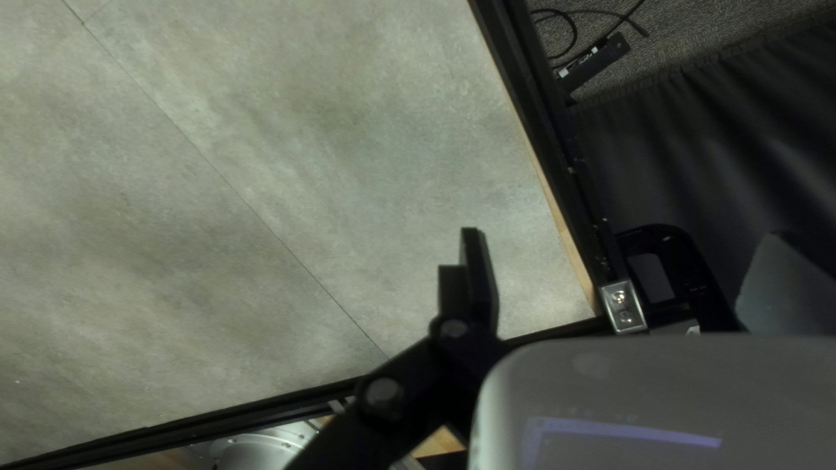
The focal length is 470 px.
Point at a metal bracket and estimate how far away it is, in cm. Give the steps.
Pixel: (622, 306)
Opposite edges: (607, 313), (639, 302)
Apparent size = √((639 − 607)² + (313 − 302)²) = 34 px
Real size ≈ 2.0 cm
Distance from the camera = focal length × real size ÷ apparent size = 470 × 2.0 ÷ 34 = 27.6 cm
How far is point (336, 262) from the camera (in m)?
0.306
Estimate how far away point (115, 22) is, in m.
0.220
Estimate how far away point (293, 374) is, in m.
0.394
